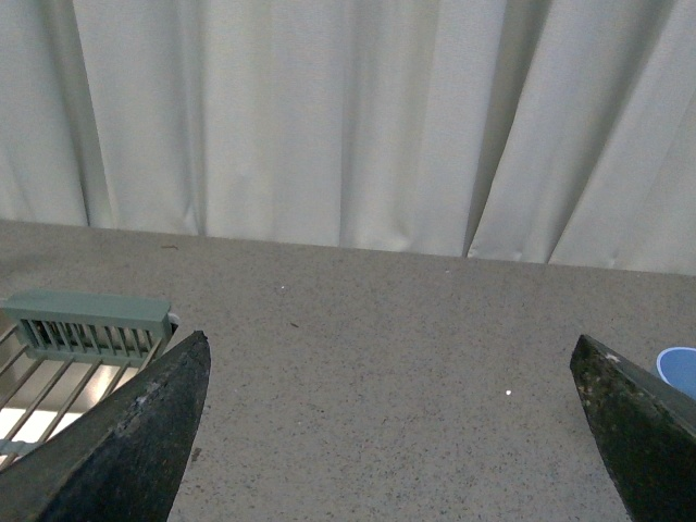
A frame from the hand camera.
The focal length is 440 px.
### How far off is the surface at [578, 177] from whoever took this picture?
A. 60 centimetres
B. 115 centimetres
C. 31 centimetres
A. 60 centimetres

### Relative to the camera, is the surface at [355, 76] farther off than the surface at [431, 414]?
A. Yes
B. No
A. Yes

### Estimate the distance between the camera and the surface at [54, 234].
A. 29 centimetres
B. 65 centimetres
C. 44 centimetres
B. 65 centimetres

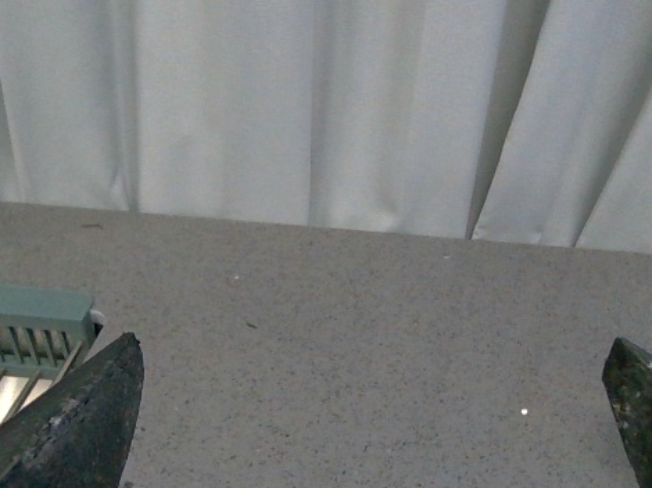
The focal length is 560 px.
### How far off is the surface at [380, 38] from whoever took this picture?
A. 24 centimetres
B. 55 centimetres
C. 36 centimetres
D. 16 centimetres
B. 55 centimetres

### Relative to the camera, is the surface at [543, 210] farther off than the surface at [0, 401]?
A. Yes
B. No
A. Yes

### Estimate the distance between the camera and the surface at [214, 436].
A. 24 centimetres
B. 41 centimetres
B. 41 centimetres

